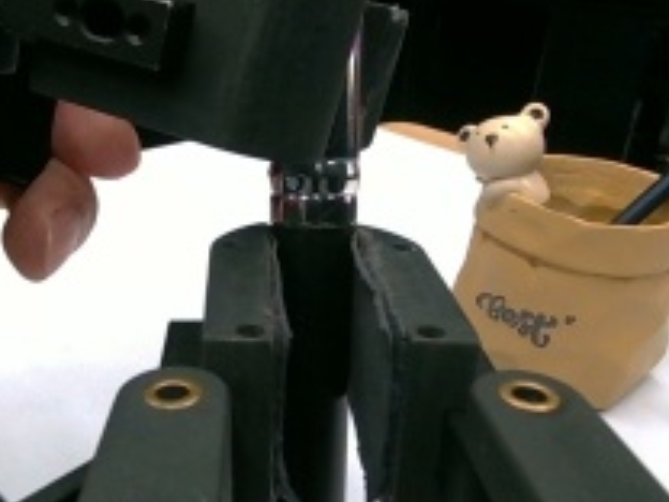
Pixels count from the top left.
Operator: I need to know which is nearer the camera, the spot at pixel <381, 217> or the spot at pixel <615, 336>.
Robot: That's the spot at pixel <615, 336>.
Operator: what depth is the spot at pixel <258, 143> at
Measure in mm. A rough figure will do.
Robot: I'd estimate 85 mm.
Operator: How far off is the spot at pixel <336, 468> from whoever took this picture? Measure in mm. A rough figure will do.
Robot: 92 mm.
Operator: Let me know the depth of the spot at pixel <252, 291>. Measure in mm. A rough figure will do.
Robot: I'd estimate 75 mm.
